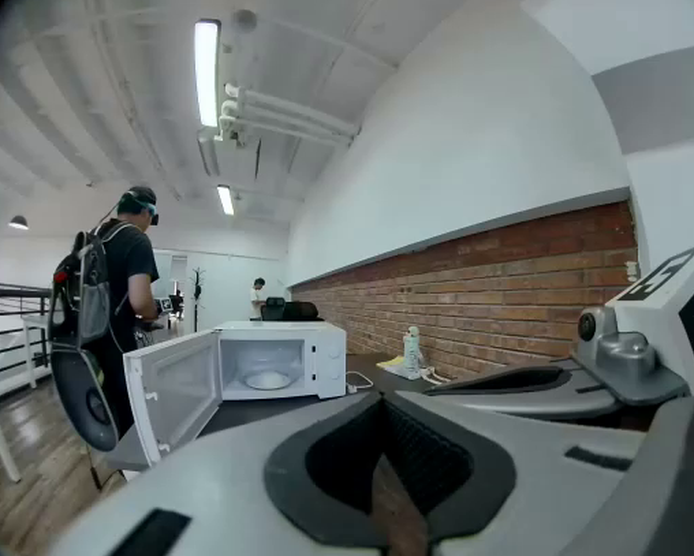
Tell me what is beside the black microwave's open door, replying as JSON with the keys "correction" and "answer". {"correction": "the microwave is white, not black", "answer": "a person wearing a headset and a backpack"}
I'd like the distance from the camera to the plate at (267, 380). Around 0.67 meters
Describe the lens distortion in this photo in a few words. strong wide-angle, fisheye-like curving
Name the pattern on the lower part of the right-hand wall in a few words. rows of reddish-brown bricks
